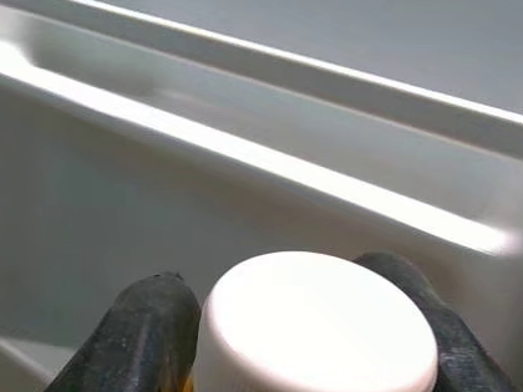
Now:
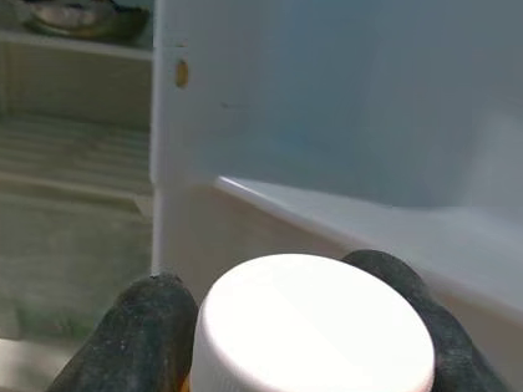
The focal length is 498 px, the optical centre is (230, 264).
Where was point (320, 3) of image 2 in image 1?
[74, 215]
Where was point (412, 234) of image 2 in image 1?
hidden
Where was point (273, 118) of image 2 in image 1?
[49, 283]
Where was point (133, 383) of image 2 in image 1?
on the gripper
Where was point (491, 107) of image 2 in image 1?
hidden
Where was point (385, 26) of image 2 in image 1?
[114, 241]
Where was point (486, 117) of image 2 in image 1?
hidden
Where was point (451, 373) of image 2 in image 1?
on the gripper
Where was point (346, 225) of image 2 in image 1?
hidden
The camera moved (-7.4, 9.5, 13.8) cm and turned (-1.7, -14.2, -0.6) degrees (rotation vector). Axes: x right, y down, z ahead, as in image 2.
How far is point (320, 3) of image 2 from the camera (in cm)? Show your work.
Same point in image 1: (74, 215)
Lens distortion: small
With the camera's turn undone = (74, 215) rotated by (1.7, 14.2, 0.6) degrees = (202, 202)
Shift in y = 202 − 3 = 199 px
Pixels from centre = 202 − 264 = -62 px
Depth = (focal length × move down − pixels from centre × move ahead) ÷ shift = (498 × 9.5 − (-62) × 13.8) ÷ 199 = (4731 − (-855.6)) ÷ 199 = 5586.6 ÷ 199 = 28.1 cm
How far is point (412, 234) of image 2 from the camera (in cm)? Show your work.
Same point in image 1: hidden, so can't triangulate
Depth ≈ 24.1 cm
